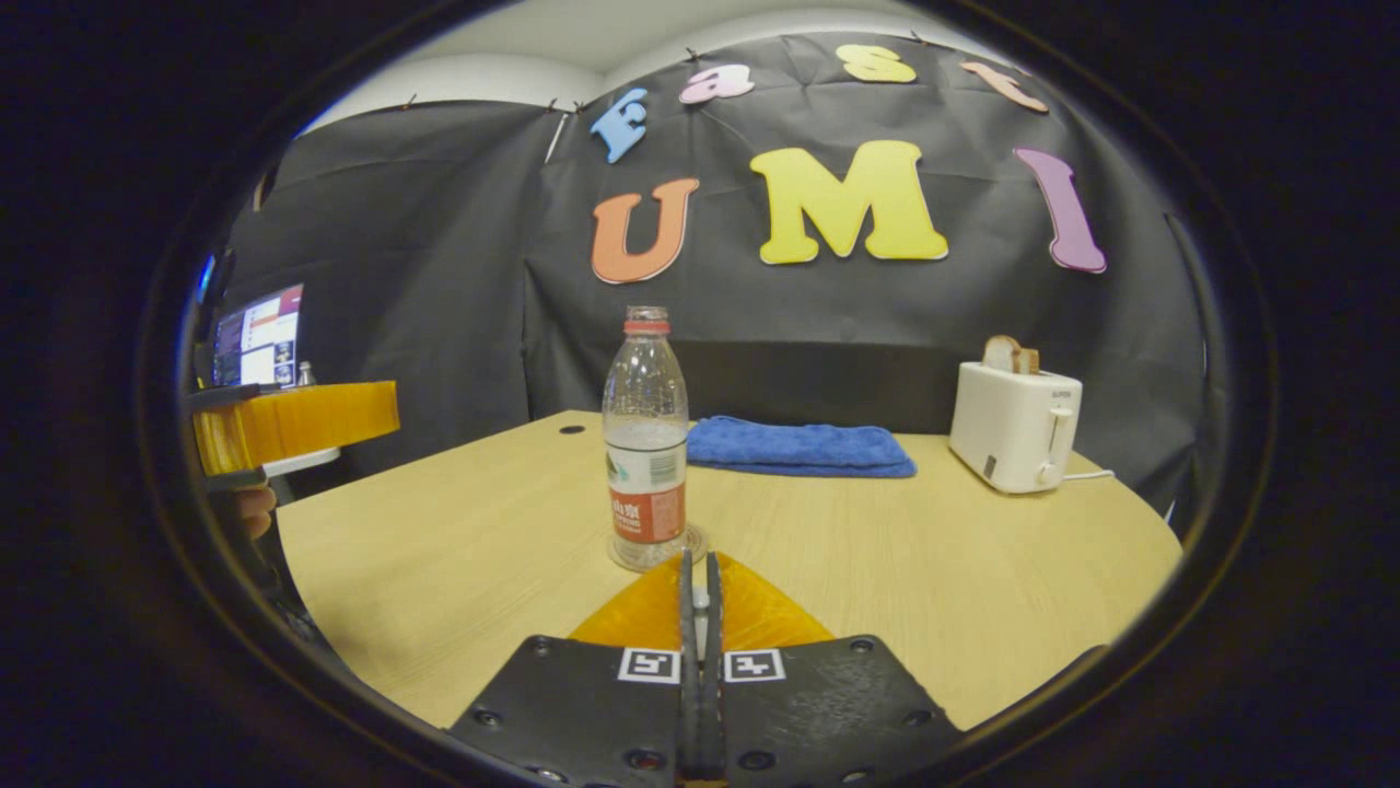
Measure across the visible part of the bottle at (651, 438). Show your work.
Actual size ≈ 5.9 cm
Edges: (605, 443), (687, 435)
Size in pixels = √((687 - 605)² + (443 - 435)²) = 82 px
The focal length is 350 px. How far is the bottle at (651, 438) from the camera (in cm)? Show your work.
Depth = focal length × actual size / size in pixels = 350 × 5.9 / 82 = 25.2 cm
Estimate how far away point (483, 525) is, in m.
0.32
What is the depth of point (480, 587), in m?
0.21
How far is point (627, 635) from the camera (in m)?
0.08
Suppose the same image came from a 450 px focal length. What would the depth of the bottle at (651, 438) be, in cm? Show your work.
Depth = focal length × actual size / size in pixels = 450 × 5.9 / 82 = 32.4 cm
